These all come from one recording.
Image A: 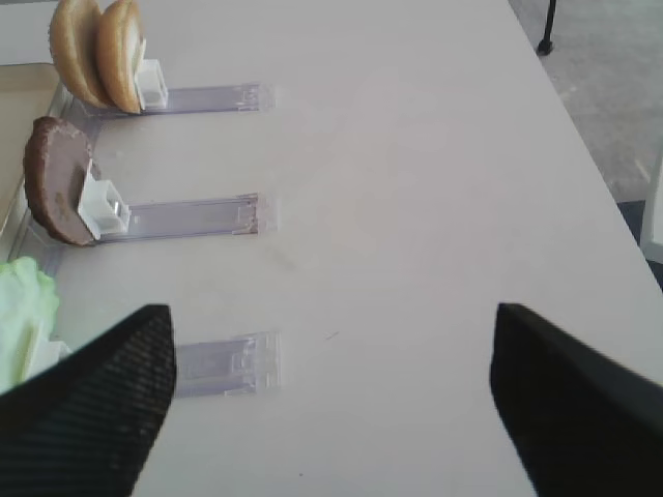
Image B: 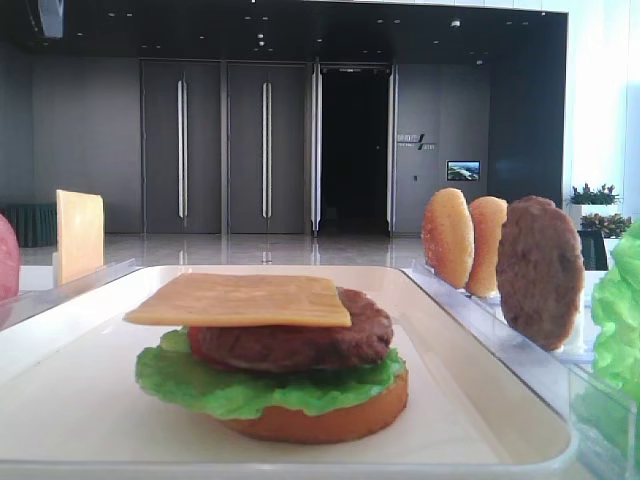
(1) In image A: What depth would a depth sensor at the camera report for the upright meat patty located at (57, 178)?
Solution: 31cm
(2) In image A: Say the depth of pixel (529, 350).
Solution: 10cm
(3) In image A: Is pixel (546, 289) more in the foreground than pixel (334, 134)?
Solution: yep
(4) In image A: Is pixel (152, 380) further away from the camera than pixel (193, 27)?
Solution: nope
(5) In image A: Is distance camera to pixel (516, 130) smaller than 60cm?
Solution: yep
